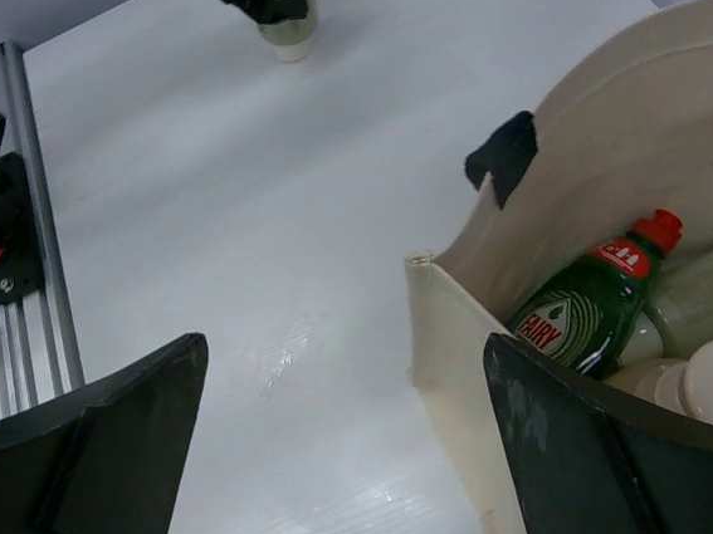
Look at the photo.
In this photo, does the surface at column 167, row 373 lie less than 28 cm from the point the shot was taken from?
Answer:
yep
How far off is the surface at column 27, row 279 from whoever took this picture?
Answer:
53.7 cm, roughly.
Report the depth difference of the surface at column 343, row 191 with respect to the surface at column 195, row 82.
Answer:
Looks like -9.2 cm.
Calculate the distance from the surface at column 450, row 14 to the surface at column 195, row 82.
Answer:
Roughly 31.4 cm in a straight line.
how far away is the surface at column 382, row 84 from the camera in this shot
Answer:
I'd say 55.2 cm.
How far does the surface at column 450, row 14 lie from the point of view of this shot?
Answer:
Its depth is about 57.1 cm.
